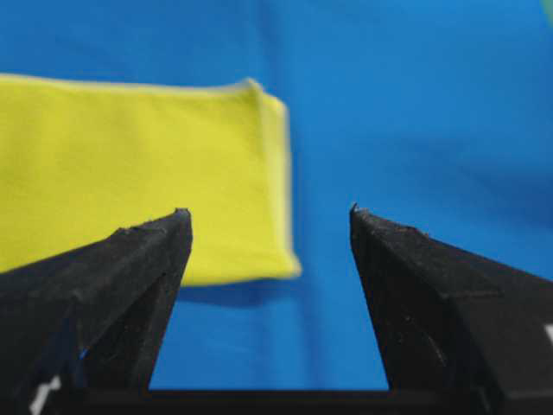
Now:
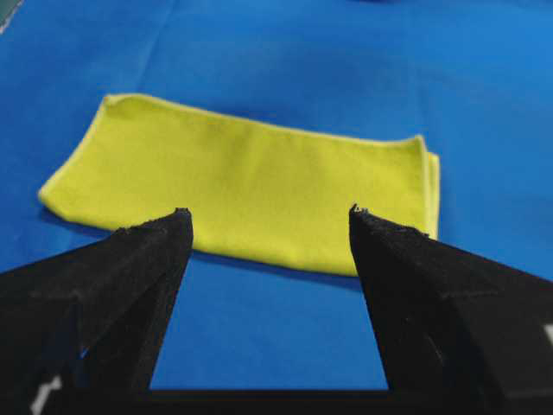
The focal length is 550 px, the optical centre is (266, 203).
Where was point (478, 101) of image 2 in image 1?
[332, 13]
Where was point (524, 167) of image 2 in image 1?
[389, 101]
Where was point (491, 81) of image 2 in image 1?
out of view
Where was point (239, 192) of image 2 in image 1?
[30, 193]
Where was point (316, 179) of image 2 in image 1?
[131, 159]
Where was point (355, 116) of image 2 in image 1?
[180, 51]
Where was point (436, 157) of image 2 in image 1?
[282, 105]
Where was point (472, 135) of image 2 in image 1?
[326, 63]
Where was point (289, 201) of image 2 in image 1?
[97, 197]
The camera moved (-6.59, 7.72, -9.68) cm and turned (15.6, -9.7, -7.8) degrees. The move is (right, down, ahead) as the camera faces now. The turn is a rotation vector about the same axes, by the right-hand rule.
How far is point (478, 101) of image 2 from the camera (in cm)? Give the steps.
Same point in image 1: (332, 13)
Lens distortion: small
With the camera's turn undone = (332, 13) rotated by (-15.6, 9.7, 7.8) degrees = (439, 182)
Shift in y = 182 − 101 = 81 px
Pixels from centre = 182 − 203 = -21 px
Depth = (focal length × move down − pixels from centre × move ahead) ÷ shift = (550 × 7.72 − (-21) × (-9.68)) ÷ 81 = (4246 − 203.28) ÷ 81 = 4042.72 ÷ 81 = 49.9 cm
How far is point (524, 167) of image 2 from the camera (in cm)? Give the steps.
Same point in image 1: (389, 101)
Lens distortion: small
With the camera's turn undone = (389, 101) rotated by (-15.6, 9.7, 7.8) degrees = (493, 276)
Shift in y = 276 − 167 = 109 px
Pixels from centre = 276 − 203 = 73 px
Depth = (focal length × move down − pixels from centre × move ahead) ÷ shift = (550 × 7.72 − 73 × (-9.68)) ÷ 109 = (4246 − (-706.64)) ÷ 109 = 4952.64 ÷ 109 = 45.4 cm
